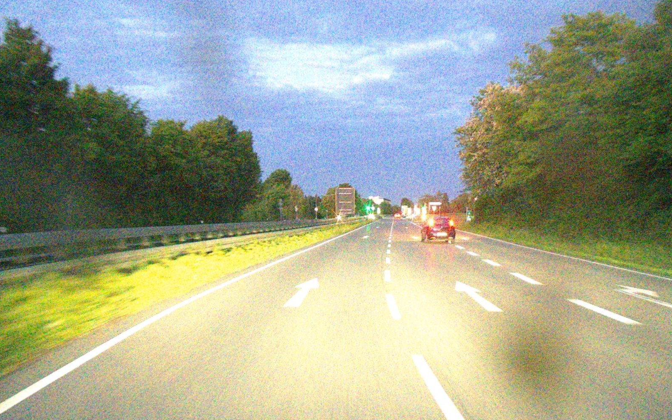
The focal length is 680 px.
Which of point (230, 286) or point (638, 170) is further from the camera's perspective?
point (638, 170)

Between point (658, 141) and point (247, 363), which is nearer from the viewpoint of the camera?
point (247, 363)

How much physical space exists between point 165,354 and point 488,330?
4.37m

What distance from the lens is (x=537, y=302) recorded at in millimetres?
12416

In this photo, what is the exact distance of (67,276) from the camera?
32.3 ft

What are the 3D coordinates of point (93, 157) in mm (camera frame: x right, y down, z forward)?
(-14146, -2908, 40214)

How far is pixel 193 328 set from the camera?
911 cm

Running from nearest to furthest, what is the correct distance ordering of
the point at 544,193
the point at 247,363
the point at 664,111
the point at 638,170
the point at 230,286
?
the point at 247,363, the point at 230,286, the point at 664,111, the point at 638,170, the point at 544,193

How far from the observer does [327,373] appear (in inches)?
261

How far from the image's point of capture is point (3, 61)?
108 ft

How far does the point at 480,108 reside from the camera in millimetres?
74342

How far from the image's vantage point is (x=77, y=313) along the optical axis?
28.5 ft

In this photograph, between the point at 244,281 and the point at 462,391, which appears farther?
the point at 244,281

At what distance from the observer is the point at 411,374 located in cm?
663

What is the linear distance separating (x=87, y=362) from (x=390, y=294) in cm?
732

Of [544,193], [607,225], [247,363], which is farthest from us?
[544,193]

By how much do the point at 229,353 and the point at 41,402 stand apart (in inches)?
91.6

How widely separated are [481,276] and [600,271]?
13.9ft

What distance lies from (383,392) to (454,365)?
132cm

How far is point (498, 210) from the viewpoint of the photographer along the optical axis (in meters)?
69.1

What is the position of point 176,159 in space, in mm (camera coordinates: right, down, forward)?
(-13137, -3993, 56894)

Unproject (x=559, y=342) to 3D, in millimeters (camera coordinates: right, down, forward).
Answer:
(2753, 1561, 8340)

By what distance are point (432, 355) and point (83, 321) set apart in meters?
4.43
